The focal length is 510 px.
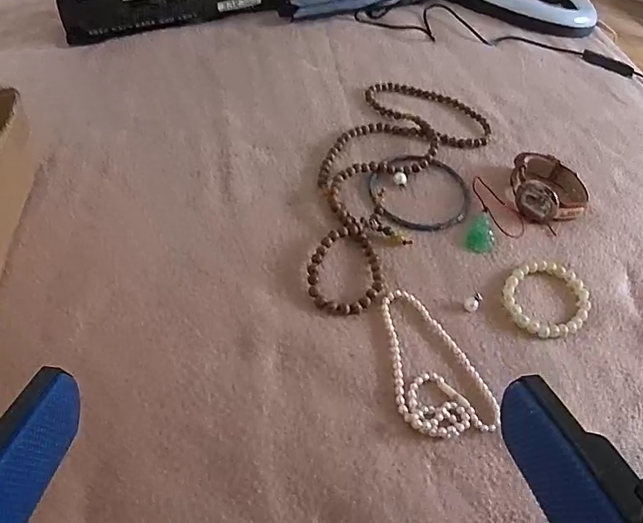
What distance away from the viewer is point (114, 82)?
38.6cm

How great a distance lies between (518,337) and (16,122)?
0.322m

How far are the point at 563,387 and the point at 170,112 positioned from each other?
0.332 meters

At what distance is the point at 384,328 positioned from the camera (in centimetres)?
27.5

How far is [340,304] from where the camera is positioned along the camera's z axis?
0.906 feet

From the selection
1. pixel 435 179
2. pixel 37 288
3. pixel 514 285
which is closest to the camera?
pixel 37 288

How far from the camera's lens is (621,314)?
0.983 feet

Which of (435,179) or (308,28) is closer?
(435,179)

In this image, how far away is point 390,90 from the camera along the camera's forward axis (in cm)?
41.5

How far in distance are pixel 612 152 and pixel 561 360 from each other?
0.237 meters

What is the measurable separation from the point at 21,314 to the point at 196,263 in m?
0.107

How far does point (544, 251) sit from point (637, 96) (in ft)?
1.061

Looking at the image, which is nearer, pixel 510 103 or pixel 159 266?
pixel 159 266

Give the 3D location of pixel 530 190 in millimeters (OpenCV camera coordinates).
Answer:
(146, -48, 333)

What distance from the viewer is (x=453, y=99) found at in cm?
42.1

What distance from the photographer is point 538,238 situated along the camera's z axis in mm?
329

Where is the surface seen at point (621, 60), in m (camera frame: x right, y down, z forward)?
(0.400, -0.254, 0.551)

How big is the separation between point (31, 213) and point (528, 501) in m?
0.336

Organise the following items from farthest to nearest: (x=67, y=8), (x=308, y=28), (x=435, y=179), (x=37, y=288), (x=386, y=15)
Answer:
1. (x=386, y=15)
2. (x=308, y=28)
3. (x=67, y=8)
4. (x=435, y=179)
5. (x=37, y=288)

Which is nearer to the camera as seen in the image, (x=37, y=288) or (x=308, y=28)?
(x=37, y=288)

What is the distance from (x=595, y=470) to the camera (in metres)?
0.076

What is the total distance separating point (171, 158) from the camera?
1.102ft

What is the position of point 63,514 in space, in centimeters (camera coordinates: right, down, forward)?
(-11.6, 12.0, 19.4)
